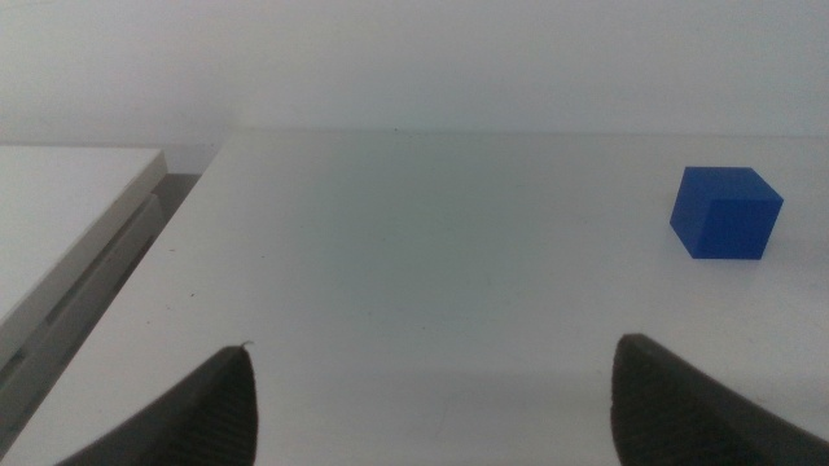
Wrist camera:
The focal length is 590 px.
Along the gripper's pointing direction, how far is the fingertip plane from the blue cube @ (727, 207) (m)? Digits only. 0.282
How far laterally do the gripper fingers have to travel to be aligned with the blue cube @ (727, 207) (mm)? right: 210
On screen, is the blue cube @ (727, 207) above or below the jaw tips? above
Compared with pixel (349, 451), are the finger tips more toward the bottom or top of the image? top
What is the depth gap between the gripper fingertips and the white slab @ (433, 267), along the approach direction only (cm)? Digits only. 27.8
